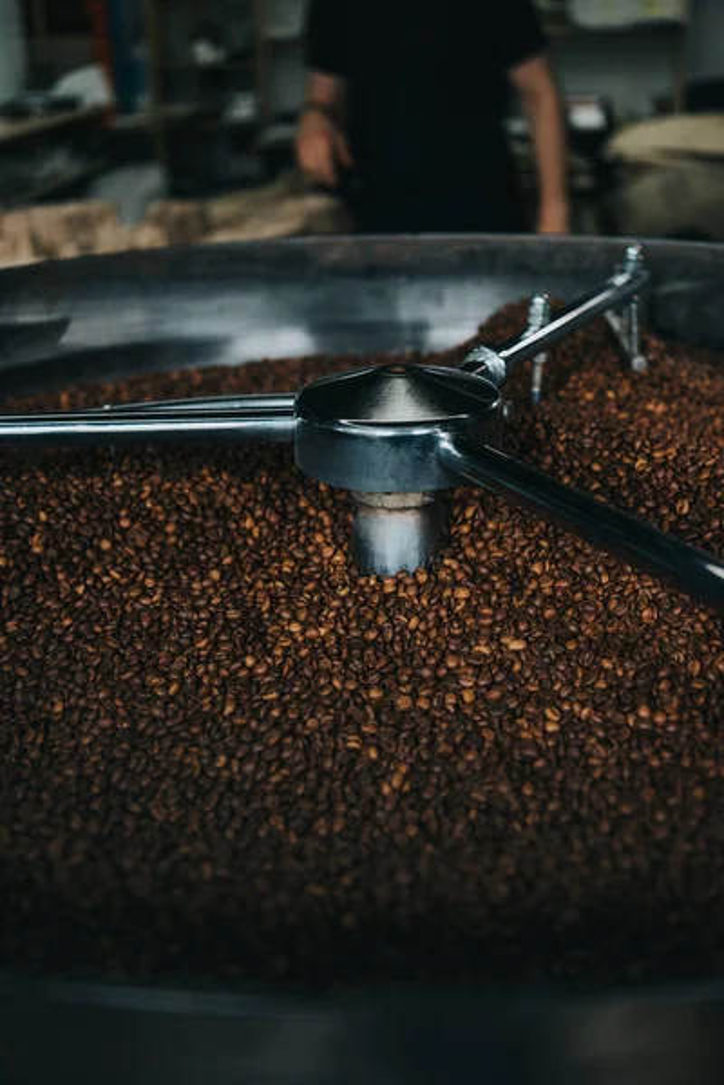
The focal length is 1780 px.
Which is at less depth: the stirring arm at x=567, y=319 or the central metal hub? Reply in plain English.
In the depth comparison of the stirring arm at x=567, y=319 and the central metal hub, the closer one is the central metal hub.
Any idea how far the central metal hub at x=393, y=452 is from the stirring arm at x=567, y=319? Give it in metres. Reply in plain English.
distance from the central metal hub at x=393, y=452 to the stirring arm at x=567, y=319 is roughly 0.35 m
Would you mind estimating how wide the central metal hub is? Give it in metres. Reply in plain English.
From the image, the width of the central metal hub is estimated at 0.14 m.
